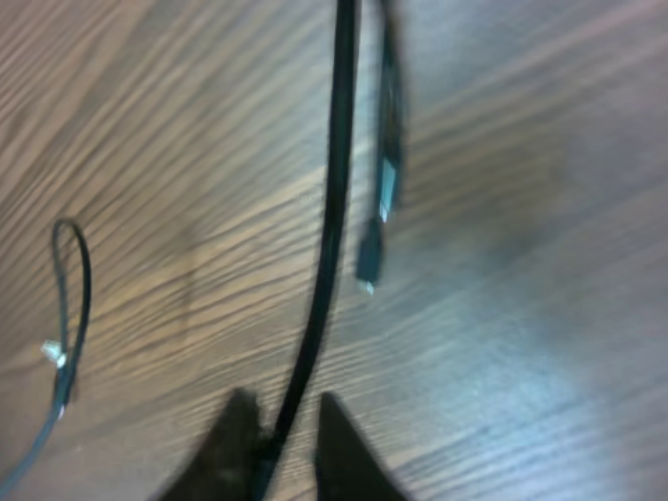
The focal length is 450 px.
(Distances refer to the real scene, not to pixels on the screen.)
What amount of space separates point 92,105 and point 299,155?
0.12 metres

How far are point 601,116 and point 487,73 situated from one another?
4.9 centimetres

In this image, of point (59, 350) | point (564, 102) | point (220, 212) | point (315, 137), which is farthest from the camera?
point (59, 350)

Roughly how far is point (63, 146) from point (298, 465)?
0.24 metres

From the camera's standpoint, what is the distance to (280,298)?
0.25 metres

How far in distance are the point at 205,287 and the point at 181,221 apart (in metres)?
0.04

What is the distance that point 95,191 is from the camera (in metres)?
0.25

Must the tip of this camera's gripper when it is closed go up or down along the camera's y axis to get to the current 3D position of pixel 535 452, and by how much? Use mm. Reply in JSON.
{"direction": "down", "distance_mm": 73}

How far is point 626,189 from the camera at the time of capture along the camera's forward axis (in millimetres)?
201

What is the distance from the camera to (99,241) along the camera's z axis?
263 millimetres

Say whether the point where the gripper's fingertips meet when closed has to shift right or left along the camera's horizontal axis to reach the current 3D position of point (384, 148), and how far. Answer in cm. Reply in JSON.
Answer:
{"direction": "right", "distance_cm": 3.2}

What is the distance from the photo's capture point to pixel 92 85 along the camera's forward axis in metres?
0.23

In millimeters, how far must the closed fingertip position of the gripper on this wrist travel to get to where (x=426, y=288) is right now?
148

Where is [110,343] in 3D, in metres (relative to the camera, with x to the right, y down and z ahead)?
(-0.147, 0.061, 0.285)

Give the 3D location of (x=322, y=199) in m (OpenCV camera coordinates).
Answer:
(-0.006, -0.026, 0.228)

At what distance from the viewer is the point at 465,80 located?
0.20 meters

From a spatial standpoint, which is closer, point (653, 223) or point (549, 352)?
point (653, 223)

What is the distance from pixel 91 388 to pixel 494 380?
261 mm

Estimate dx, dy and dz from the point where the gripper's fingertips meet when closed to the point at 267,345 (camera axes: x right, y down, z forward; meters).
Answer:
(-0.030, 0.021, 0.166)

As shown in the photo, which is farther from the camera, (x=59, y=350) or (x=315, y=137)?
(x=59, y=350)

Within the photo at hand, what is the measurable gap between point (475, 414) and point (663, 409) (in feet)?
0.28

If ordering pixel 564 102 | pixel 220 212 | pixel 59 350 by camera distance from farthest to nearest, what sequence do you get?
pixel 59 350
pixel 220 212
pixel 564 102

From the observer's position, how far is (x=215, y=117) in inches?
8.90

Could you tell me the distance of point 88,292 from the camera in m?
0.28

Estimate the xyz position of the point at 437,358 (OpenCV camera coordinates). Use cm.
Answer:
(5.4, 5.6, 24.2)

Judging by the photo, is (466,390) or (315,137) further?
(466,390)

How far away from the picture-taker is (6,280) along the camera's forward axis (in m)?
0.29
